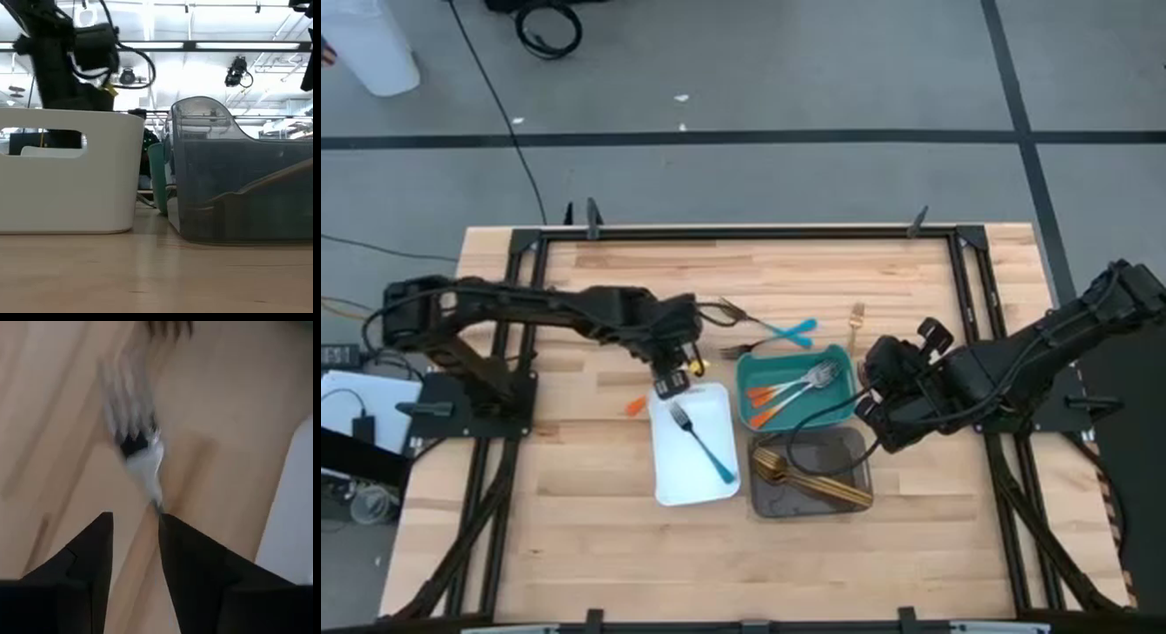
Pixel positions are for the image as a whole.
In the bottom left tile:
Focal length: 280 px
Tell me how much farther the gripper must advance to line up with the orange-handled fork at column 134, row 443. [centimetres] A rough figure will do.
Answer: 6 centimetres in the pointing direction.
